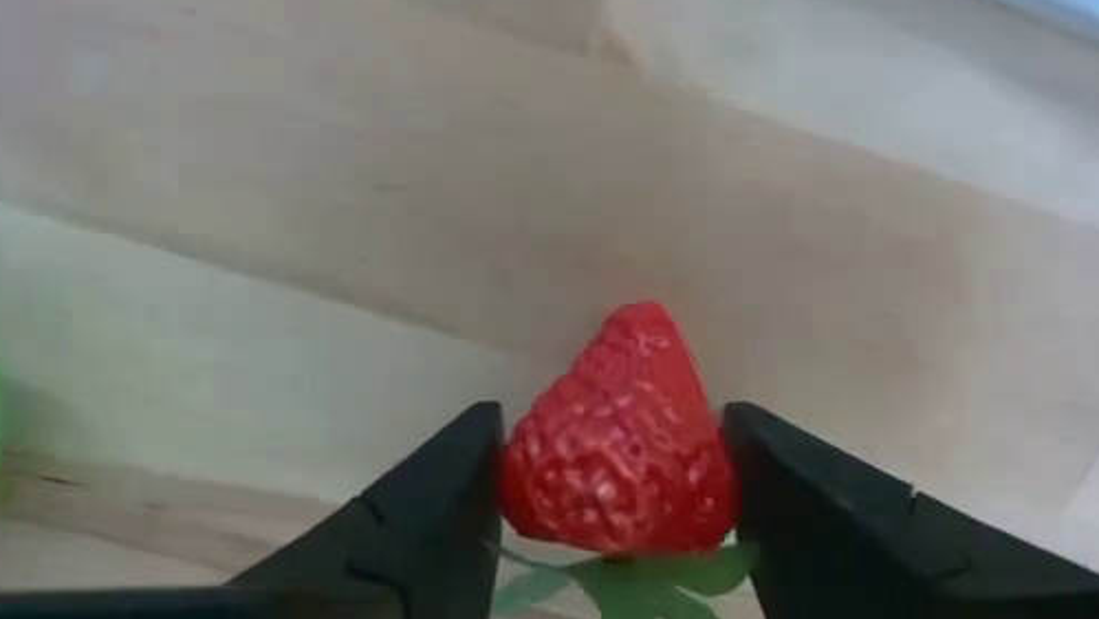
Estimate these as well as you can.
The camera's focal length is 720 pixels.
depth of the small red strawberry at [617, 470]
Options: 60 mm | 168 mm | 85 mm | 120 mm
85 mm
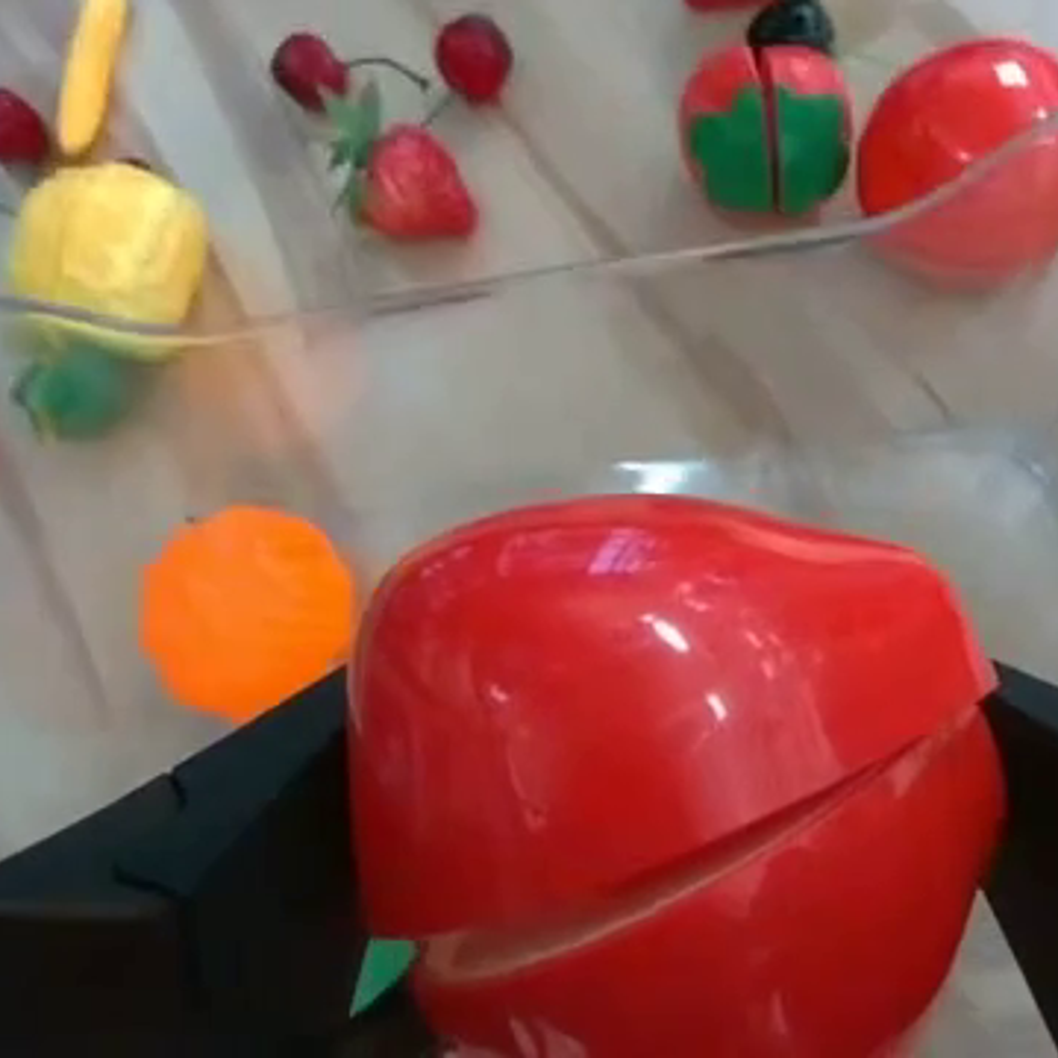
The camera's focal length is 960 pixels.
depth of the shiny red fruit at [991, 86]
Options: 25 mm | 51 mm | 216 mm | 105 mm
216 mm
